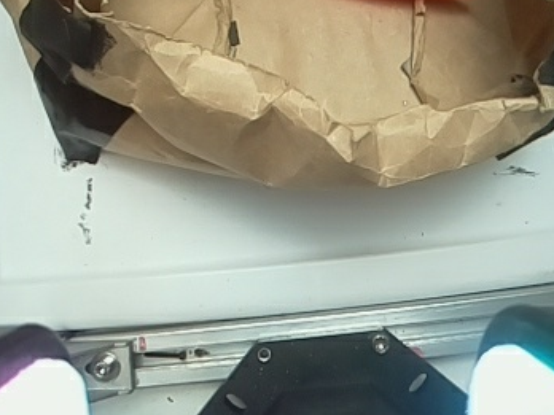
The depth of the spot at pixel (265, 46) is 0.307m.
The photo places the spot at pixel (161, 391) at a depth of 0.332m.
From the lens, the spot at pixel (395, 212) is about 0.326m away.
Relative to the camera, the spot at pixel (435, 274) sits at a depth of 0.327m.
